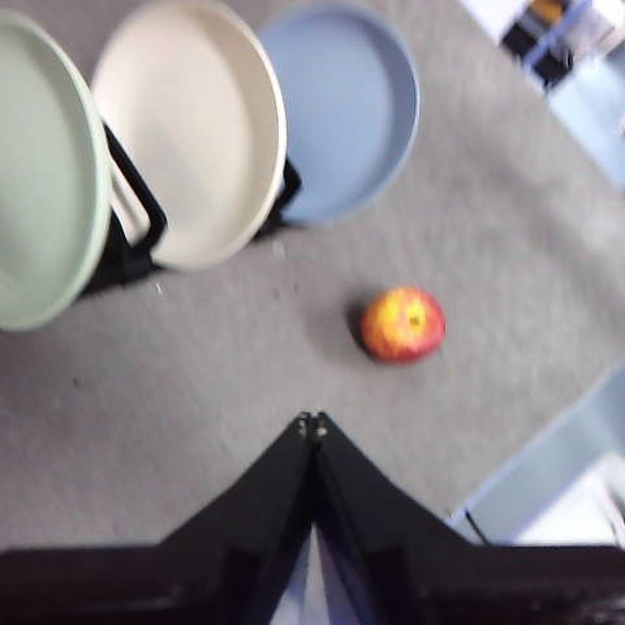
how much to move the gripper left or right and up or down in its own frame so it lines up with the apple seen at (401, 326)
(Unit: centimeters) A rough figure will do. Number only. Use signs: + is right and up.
8, -12

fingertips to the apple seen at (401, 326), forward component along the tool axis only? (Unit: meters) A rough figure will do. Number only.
0.36

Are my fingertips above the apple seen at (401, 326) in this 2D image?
no

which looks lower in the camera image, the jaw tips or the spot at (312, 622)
the spot at (312, 622)

